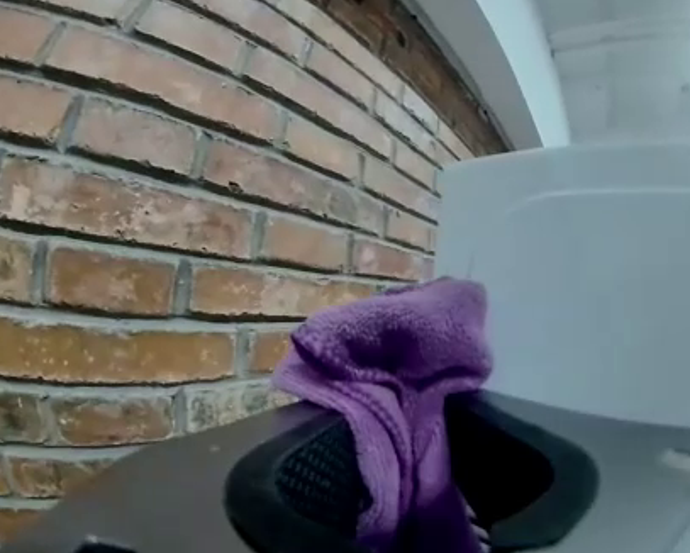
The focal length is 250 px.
Q: Tell me how far it is between the point at (507,104) and the purple cloth at (399,391).
A: 0.736 m
Q: Distance from the point at (304,294) to the point at (512,55)?
A: 0.671 m
Q: Depth reading at the purple cloth at (399,391)?
A: 0.084 m
Q: What's the range from the camera to the point at (463,214)?
A: 0.116 m
Q: Can you tell if the point at (190,204) is closer to the camera than the point at (389,68)? Write 1 for yes and 0 for no.
A: 1
Q: From where this photo was taken, how far away is the point at (231,277)?
A: 0.244 m
